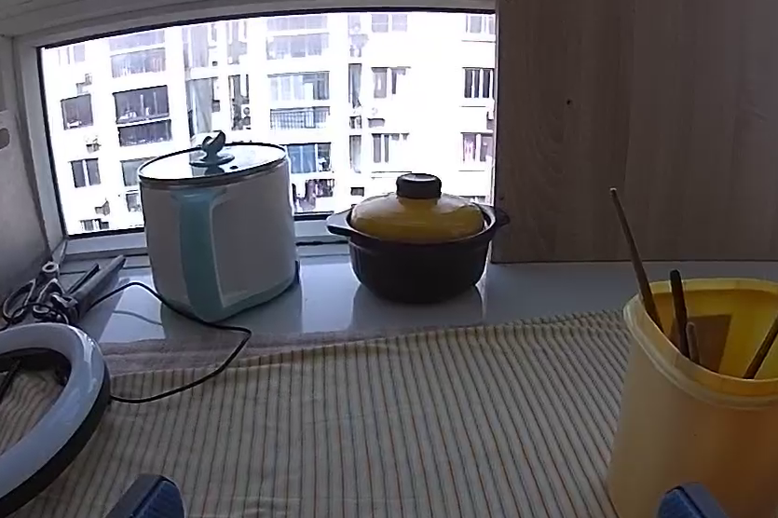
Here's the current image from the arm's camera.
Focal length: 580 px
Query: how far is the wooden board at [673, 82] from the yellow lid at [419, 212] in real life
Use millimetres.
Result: It comes to 381 mm.
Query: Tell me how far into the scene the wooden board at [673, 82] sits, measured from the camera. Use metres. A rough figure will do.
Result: The depth is 0.64 m.
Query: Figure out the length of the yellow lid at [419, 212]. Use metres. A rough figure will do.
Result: I make the yellow lid at [419, 212] about 0.14 m.
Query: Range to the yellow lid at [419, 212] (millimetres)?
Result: The camera is 589 mm from the yellow lid at [419, 212].
